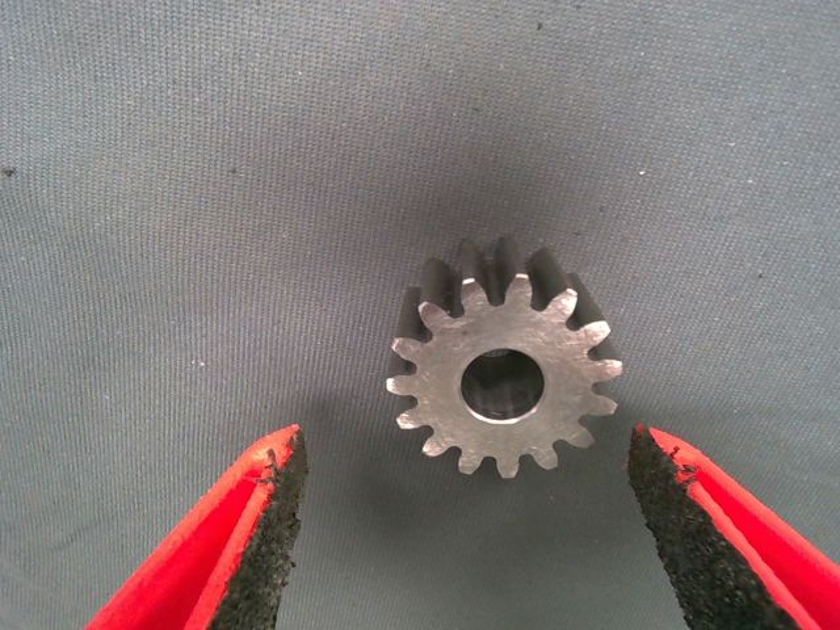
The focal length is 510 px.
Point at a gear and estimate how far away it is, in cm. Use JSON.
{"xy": [504, 373], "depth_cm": 10.3}
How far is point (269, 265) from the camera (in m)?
0.110
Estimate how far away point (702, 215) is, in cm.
10.2
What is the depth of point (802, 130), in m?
0.094
